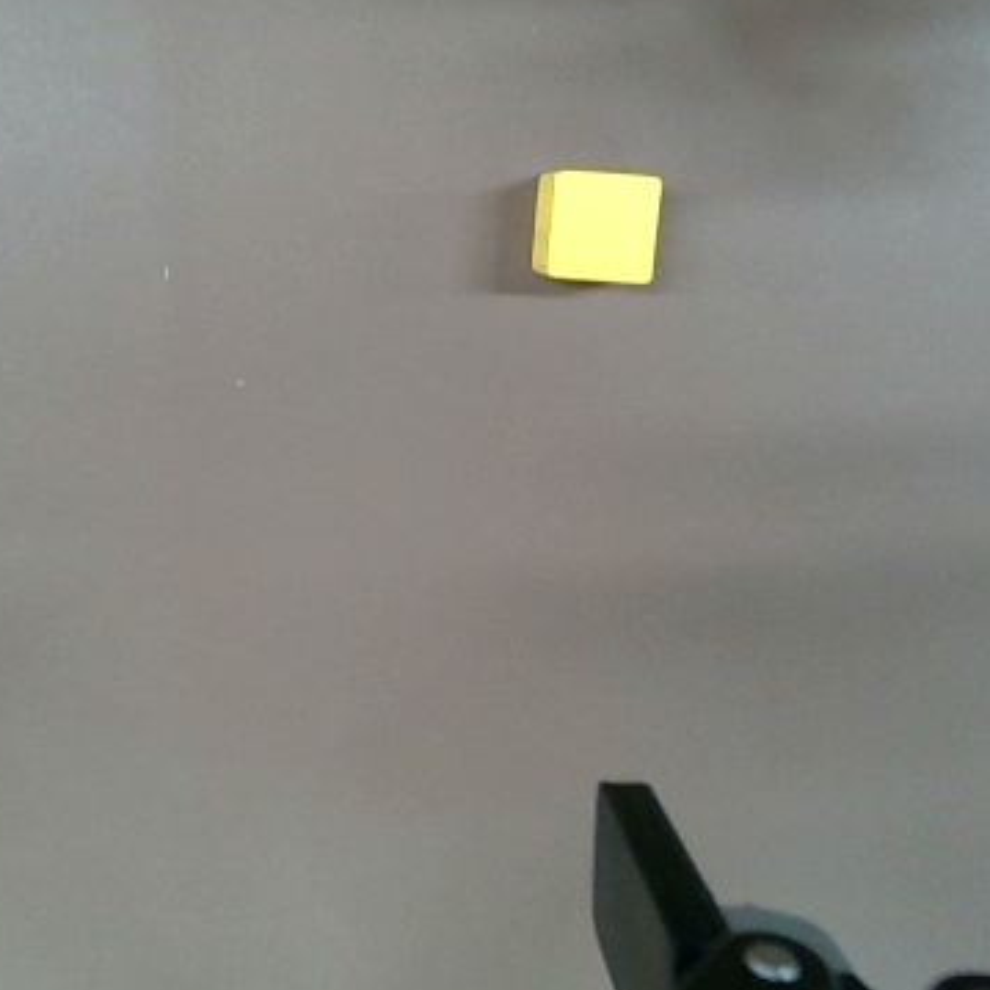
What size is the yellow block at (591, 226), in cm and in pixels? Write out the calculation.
True span ≈ 5.6 cm
Opposite edges: (535, 222), (656, 231)
Span in pixels = √((656 − 535)² + (231 − 222)²) = 121 px
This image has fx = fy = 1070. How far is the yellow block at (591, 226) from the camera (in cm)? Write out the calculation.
Distance from the camera = focal length × true span / span in pixels = 1070 × 5.6 / 121 = 49.5 cm
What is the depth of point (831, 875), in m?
0.61
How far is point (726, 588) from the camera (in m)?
0.58
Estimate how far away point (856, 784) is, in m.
0.60
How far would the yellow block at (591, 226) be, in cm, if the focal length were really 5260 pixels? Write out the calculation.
Distance from the camera = focal length × true span / span in pixels = 5260 × 5.6 / 121 = 243.4 cm
